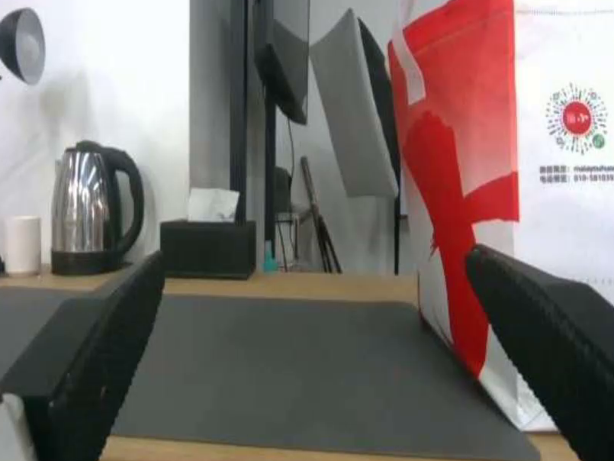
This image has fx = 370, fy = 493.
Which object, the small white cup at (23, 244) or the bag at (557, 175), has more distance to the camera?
small white cup
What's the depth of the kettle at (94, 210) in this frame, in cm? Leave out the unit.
81.9
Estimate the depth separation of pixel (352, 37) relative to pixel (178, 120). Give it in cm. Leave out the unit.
74.1
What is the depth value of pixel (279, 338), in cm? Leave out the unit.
48.3
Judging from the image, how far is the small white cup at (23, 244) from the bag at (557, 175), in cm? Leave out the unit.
94.1
